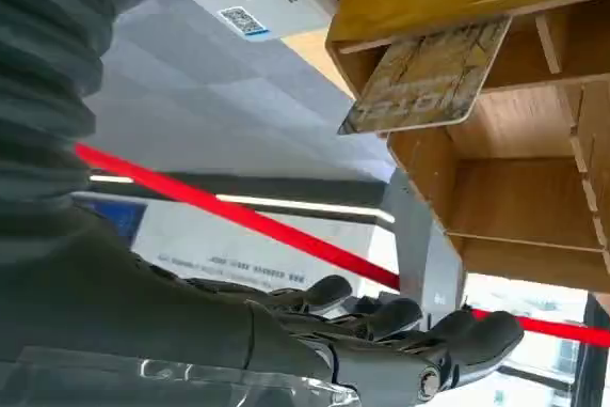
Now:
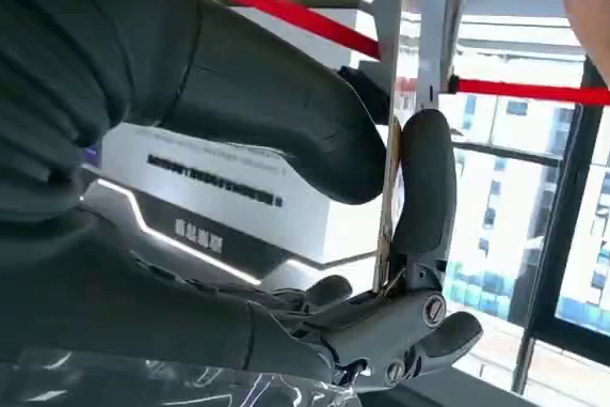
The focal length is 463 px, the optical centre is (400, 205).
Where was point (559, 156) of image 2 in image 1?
[569, 380]
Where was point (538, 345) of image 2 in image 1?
out of view
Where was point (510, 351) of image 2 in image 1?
out of view
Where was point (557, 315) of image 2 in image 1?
out of view
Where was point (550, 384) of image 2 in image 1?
out of view
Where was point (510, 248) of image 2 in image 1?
out of view
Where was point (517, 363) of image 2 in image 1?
out of view
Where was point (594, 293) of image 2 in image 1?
out of view
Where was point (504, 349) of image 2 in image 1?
out of view
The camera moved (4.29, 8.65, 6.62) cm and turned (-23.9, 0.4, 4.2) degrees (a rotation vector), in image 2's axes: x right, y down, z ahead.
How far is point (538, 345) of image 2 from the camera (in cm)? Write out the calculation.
In image 1: out of view, so can't triangulate
Depth ~ 367.3 cm
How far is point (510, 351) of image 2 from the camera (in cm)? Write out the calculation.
In image 1: out of view, so can't triangulate
Depth ~ 375.9 cm
